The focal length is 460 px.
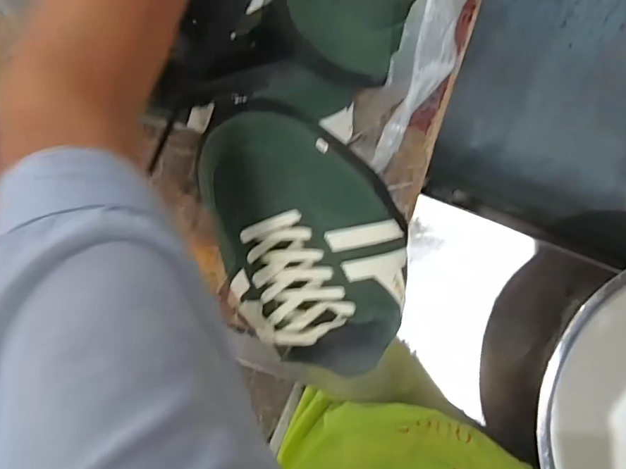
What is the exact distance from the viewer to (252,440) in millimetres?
213

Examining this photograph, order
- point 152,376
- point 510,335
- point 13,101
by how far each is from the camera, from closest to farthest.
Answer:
point 152,376, point 13,101, point 510,335

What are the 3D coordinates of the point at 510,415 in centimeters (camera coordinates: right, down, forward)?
(22.2, 20.5, 49.6)

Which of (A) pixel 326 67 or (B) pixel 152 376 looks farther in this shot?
(A) pixel 326 67

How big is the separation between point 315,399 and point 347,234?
0.786ft

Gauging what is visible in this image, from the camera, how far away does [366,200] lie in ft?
1.221

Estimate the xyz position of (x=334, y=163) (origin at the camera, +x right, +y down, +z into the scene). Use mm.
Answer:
(17, -57, 361)

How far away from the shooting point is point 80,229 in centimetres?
18.8

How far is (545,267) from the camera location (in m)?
0.500

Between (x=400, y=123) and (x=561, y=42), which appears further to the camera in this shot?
(x=561, y=42)

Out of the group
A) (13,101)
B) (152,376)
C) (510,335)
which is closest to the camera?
(152,376)

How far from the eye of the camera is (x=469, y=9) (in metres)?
0.478

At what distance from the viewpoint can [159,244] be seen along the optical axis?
0.668 ft

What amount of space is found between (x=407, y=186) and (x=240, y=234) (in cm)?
20.1

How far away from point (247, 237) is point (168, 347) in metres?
0.183

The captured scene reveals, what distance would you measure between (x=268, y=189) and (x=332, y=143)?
6.3 cm

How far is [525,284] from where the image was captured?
50.2 centimetres

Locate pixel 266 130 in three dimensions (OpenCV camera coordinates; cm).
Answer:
(-3.4, -7.7, 34.1)

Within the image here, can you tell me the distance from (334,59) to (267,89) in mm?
58

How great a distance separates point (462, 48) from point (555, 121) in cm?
15.4

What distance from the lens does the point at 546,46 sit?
0.526 metres

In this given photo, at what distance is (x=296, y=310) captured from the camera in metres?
0.372

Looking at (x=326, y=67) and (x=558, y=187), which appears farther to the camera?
(x=558, y=187)
